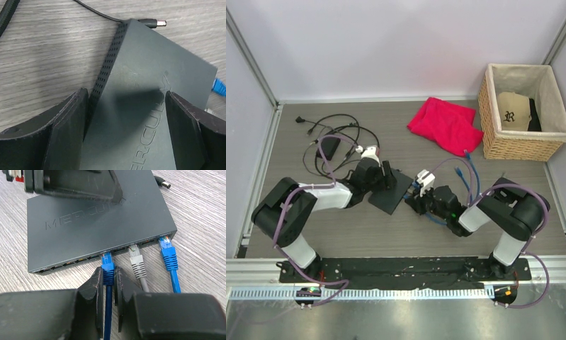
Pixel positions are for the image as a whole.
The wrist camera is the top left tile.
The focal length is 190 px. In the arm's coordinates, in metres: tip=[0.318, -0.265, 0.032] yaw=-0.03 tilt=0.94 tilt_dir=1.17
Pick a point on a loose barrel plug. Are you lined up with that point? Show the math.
Loose barrel plug: at (157, 23)
Going straight down, the gripper lands at: (128, 96)
Error right in the picture ≈ 0.030 m
Error up in the picture ≈ 0.060 m
Picture right, in the arm's axes = (cos(yaw), sin(yaw)) = (cos(-0.03), sin(-0.03)) = (1.000, -0.030)
Picture up, in the arm's axes = (-sin(yaw), cos(yaw)) = (0.030, 1.000)
Move = error right × picture right + error up × picture up = 0.030 × (1.000, -0.030) + 0.060 × (0.030, 1.000) = (0.032, 0.059) m
New position = tip + move = (0.318, -0.265) + (0.032, 0.059) = (0.350, -0.206) m
Distance to move = √(0.032² + 0.059²) = 0.067 m
Lined up (within 0.02 m)? 0.067 ≥ 0.02, so no
